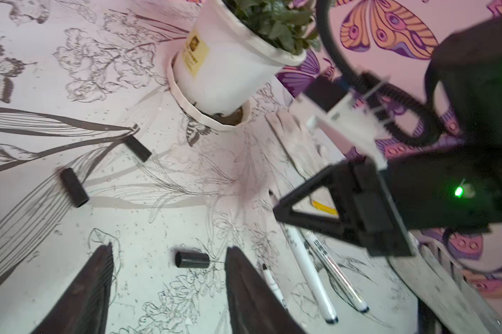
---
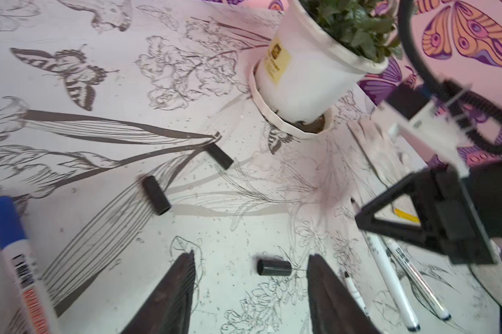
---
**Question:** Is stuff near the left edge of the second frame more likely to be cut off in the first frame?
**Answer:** yes

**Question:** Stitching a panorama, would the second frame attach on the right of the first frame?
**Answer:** no

